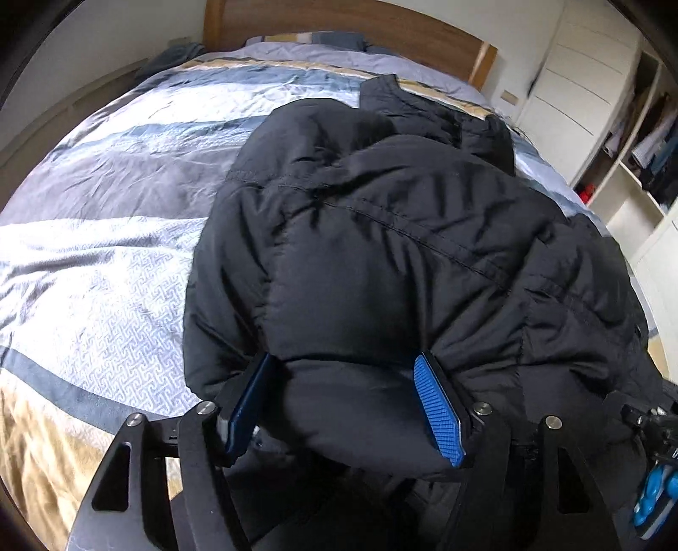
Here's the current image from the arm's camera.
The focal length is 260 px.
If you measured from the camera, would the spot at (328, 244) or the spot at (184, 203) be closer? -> The spot at (328, 244)
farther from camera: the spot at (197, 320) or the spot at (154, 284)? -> The spot at (154, 284)
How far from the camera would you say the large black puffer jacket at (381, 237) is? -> ~109 mm
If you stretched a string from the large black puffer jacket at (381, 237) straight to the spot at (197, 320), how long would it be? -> ~91 mm
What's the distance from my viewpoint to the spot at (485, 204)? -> ~112 mm
